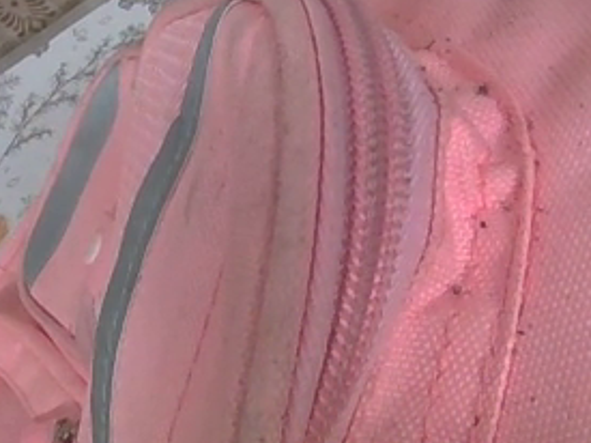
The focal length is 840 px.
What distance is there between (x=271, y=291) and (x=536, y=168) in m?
0.041

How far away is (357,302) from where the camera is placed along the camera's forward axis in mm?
94

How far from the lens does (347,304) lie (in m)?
0.093

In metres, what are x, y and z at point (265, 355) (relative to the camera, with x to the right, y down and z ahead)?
(-0.003, 0.014, 0.089)

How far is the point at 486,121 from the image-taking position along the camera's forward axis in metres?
0.116

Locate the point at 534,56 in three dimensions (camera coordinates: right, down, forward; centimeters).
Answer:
(3.3, -2.3, 12.0)

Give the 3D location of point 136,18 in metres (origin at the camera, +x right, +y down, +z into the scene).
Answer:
(-0.094, -0.119, 0.490)

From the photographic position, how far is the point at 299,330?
0.090 meters

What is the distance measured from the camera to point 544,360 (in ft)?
0.325

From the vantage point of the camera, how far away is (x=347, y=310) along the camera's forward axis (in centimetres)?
9.3

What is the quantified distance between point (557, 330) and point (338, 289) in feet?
0.090

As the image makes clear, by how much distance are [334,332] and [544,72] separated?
5.1 centimetres

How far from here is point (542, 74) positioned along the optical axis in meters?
0.117

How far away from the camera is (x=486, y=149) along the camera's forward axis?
0.372 feet

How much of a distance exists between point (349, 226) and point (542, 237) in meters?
0.027

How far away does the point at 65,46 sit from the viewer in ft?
1.655

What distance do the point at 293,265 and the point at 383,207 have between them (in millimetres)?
13
